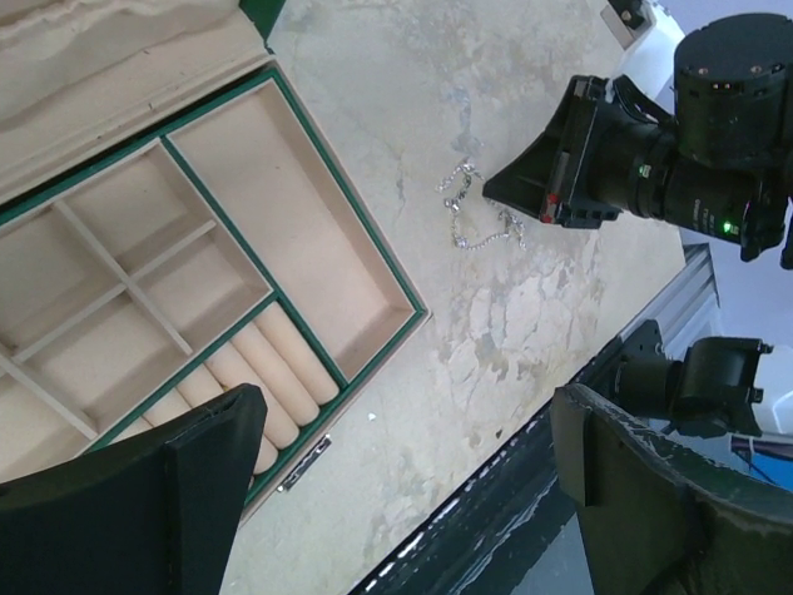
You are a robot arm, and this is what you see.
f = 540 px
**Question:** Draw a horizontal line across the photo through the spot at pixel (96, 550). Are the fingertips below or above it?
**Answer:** above

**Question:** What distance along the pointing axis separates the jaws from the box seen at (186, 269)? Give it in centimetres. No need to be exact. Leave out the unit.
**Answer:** 9

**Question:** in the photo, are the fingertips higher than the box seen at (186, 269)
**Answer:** no

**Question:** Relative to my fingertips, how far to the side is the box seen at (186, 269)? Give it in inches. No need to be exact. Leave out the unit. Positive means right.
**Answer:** -4

